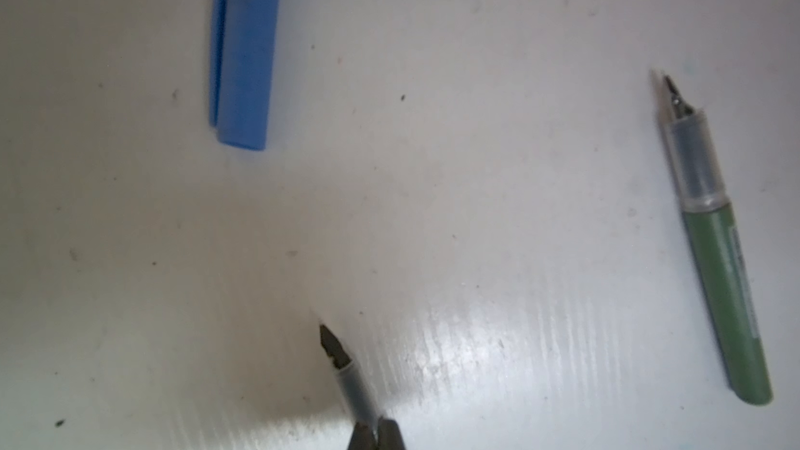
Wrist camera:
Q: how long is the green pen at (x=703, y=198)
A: 11.5 centimetres.
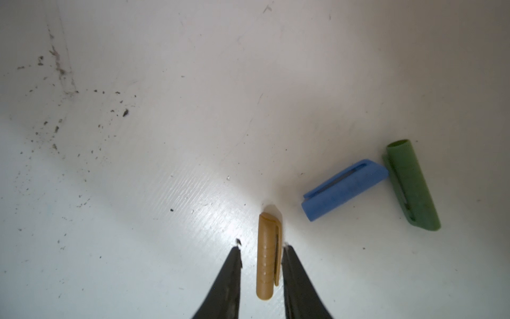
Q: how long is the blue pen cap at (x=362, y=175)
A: 5.6 centimetres.
